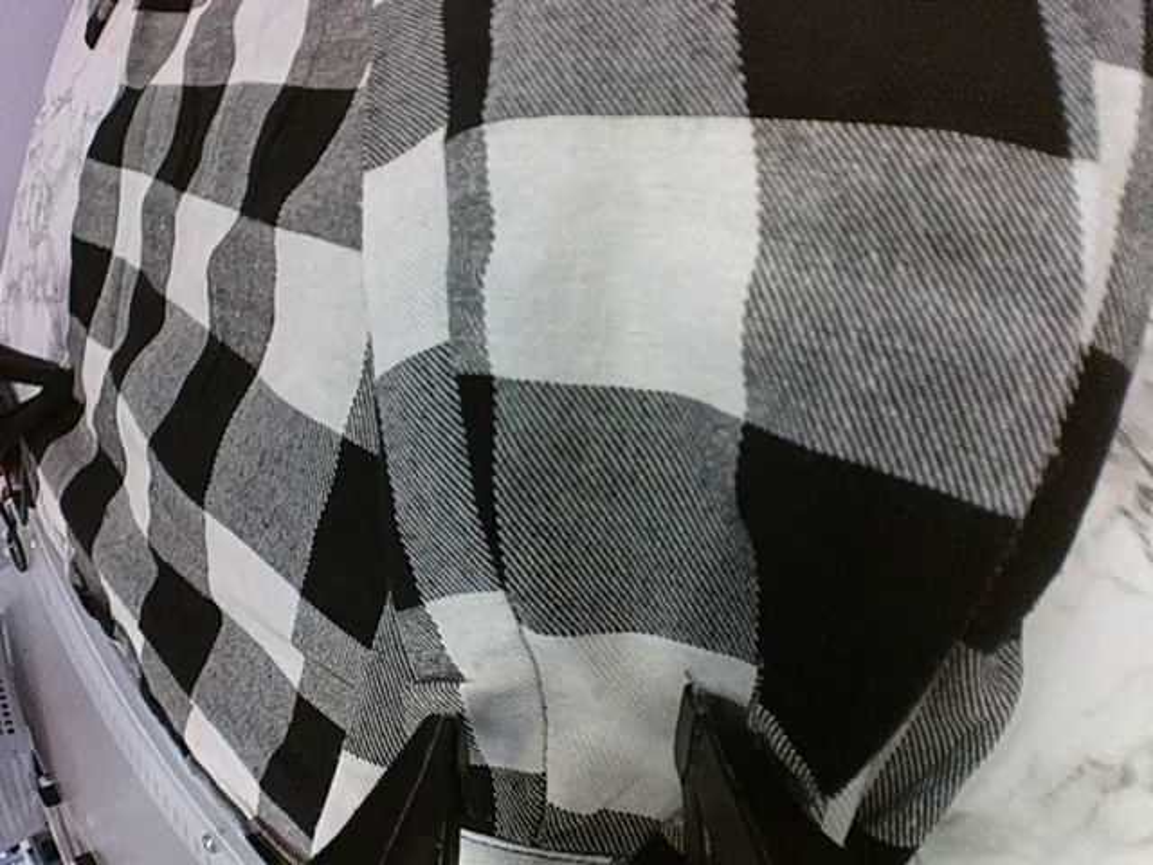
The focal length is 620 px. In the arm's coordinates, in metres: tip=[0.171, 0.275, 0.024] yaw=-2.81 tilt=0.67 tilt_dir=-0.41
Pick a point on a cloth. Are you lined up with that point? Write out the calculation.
Cloth: at (553, 361)
Where the gripper would land if lowered straight down: (567, 741)
Error right in the picture ≈ 0.003 m
Error up in the picture ≈ 0.061 m
Picture right, in the arm's axes = (cos(yaw), sin(yaw)) = (cos(-2.81), sin(-2.81)) = (-0.946, -0.326)
Picture up, in the arm's axes = (-sin(yaw), cos(yaw)) = (0.326, -0.946)
Move = error right · picture right + error up · picture up = 0.003 · (-0.946, -0.326) + 0.061 · (0.326, -0.946) = (0.017, -0.059) m
Goal = tip + move = (0.171, 0.275) + (0.017, -0.059) = (0.188, 0.216) m
Length of the move = √(0.017² + (-0.059)²) = 0.061 m
Lined up (within 0.02 m)? 0.061 ≥ 0.02, so no
